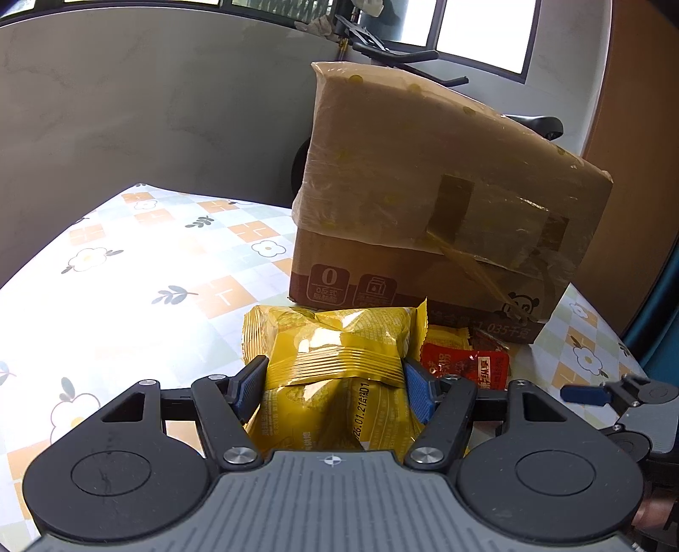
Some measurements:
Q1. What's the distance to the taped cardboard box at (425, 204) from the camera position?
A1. 9.7 in.

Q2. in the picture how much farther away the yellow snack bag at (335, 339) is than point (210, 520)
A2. 3.5 in.

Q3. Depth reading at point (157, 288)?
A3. 11.7 in.

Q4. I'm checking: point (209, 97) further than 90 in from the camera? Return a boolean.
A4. False

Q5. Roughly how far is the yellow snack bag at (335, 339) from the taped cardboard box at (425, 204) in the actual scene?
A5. 6.4 in.

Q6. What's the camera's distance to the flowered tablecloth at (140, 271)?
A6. 12.3 in.

